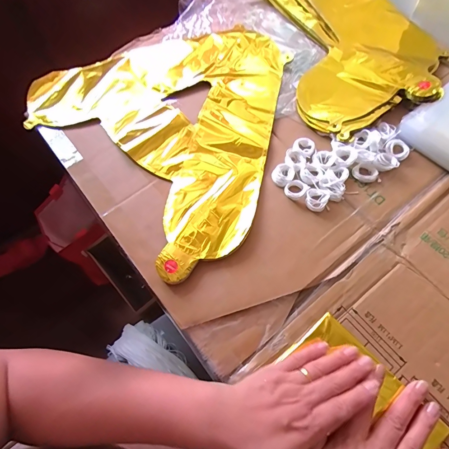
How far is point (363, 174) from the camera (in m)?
0.403
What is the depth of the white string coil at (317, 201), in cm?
39.5
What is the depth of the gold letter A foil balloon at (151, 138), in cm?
45.2
